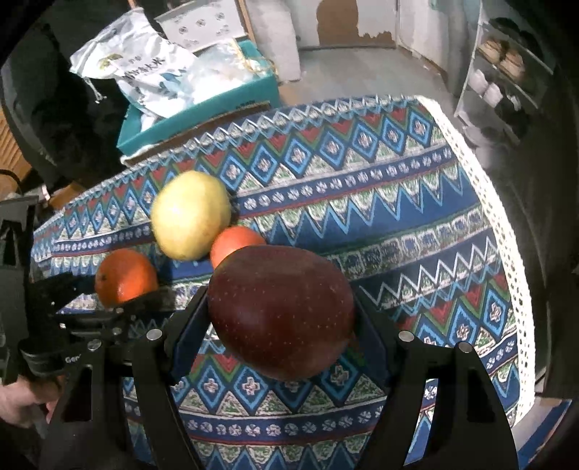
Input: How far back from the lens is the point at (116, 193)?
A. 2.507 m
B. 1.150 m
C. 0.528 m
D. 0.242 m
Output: D. 0.242 m
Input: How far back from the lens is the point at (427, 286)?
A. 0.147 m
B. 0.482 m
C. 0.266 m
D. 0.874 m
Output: A. 0.147 m
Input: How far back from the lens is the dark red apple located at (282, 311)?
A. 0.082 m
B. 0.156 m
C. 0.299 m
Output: A. 0.082 m
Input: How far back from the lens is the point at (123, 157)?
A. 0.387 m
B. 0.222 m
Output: A. 0.387 m
